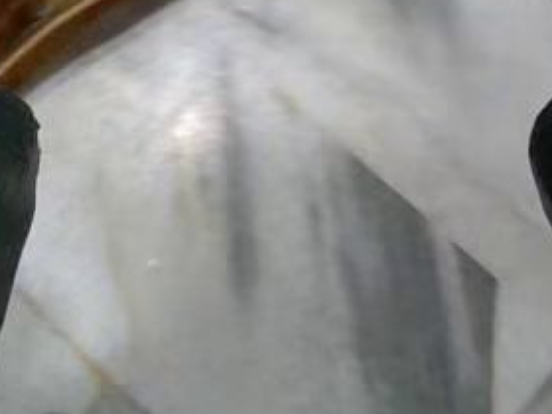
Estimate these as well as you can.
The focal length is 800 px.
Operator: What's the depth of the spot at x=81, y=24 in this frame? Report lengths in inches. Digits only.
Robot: 28.6
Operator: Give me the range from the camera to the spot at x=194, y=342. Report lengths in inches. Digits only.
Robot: 28.0
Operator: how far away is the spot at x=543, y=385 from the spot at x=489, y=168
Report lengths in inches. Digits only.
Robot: 8.2
